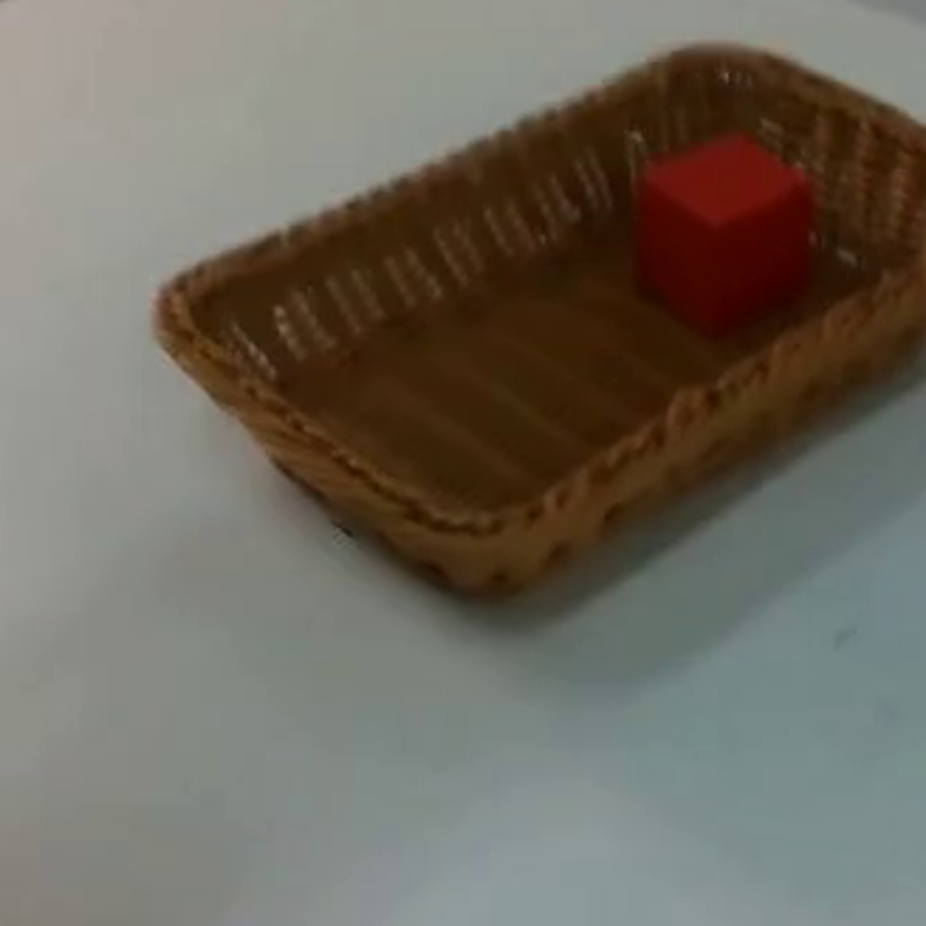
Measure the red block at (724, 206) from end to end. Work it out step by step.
Actual size ≈ 7.3 cm
Endpoints: (724, 139), (724, 331)
Size in the image = 331 - 139 = 192 px
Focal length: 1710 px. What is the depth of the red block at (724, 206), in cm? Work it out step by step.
Depth = focal length * actual size / size in the image = 1710 * 7.3 / 192 = 65.0 cm
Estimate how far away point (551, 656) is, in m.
0.572
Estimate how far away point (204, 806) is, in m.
0.532
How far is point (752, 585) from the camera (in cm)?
59.2
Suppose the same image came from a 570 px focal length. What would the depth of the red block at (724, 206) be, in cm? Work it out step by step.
Depth = focal length * actual size / size in the image = 570 * 7.3 / 192 = 21.7 cm
